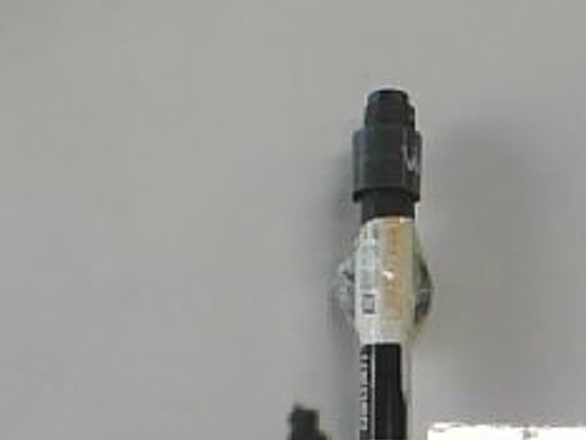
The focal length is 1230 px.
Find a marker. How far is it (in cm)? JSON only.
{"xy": [388, 292], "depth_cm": 36.0}
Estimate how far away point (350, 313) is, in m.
0.376
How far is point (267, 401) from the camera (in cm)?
38.0
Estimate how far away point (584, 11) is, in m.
0.406
